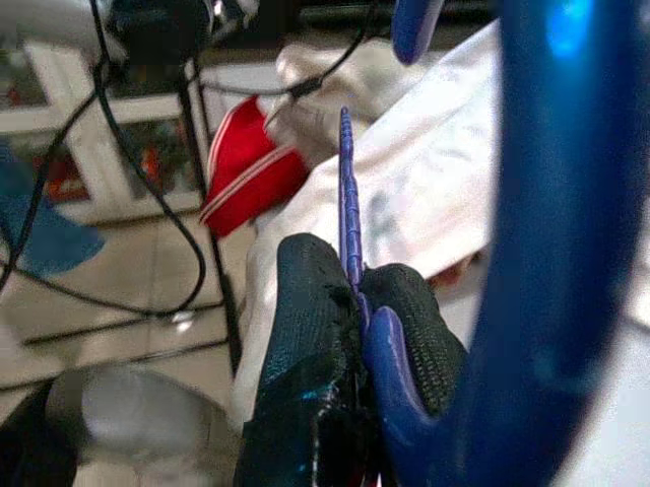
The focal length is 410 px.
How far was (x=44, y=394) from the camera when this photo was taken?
14.64 inches

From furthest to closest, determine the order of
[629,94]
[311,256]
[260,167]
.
[260,167], [311,256], [629,94]

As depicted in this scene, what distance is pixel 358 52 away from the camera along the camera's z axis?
0.397 m

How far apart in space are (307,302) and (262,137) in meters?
0.422

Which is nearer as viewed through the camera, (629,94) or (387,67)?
(629,94)

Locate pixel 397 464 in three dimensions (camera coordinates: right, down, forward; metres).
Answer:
(0.011, 0.033, 0.060)

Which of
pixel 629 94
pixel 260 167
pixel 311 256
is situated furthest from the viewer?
pixel 260 167

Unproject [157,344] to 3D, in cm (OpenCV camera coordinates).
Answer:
(-42.7, 27.0, 104.5)

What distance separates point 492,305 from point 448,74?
12.21 inches

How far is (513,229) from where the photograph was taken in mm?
53

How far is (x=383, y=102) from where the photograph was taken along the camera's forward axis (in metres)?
0.395

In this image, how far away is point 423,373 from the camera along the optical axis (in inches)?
2.39

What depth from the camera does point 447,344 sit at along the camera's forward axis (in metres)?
0.065

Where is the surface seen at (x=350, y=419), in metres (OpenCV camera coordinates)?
(0.004, 0.026, 0.058)

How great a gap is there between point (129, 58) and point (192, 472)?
16.12 inches

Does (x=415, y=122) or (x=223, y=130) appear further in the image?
(x=223, y=130)

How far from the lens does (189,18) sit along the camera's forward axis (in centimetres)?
32.0

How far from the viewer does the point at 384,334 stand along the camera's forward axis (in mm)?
66

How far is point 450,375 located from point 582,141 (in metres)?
0.037

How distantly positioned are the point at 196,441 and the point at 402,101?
1.314 ft

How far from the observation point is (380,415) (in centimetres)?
6.0

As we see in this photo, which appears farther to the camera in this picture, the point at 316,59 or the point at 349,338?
the point at 316,59
